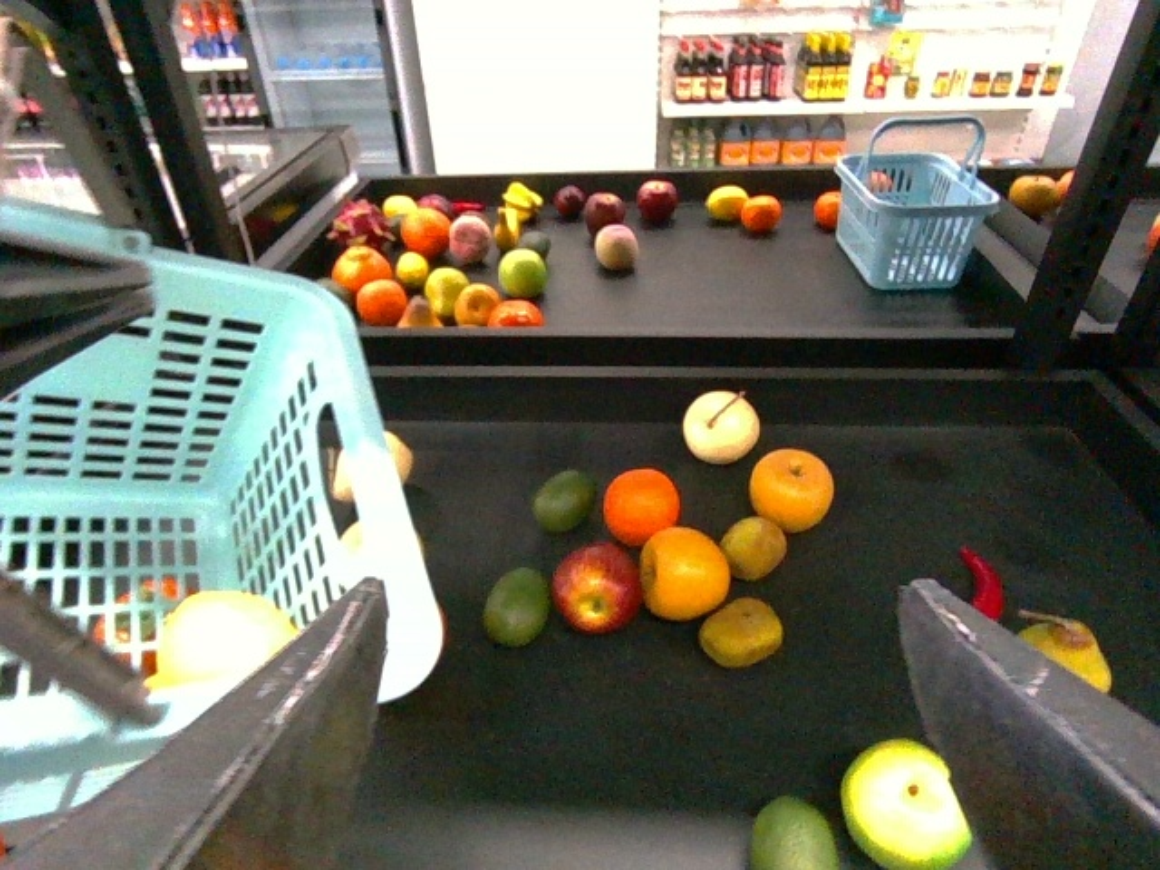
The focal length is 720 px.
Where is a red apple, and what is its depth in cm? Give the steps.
Position in the image: (599, 588)
Endpoints: (577, 549), (617, 629)
Apparent size = √((617 - 577)² + (629 - 549)²) = 89 px
Physical size ≈ 8.2 cm
Depth = focal length · physical size / apparent size = 720 · 8.2 / 89 = 66.3 cm
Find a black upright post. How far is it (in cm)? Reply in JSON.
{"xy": [1088, 182], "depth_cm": 76.8}
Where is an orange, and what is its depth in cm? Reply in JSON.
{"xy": [682, 573], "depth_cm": 66.6}
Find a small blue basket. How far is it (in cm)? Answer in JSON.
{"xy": [899, 220], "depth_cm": 116.1}
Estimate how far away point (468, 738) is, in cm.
59.8
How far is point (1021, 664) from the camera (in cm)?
7.9
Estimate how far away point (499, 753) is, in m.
0.587
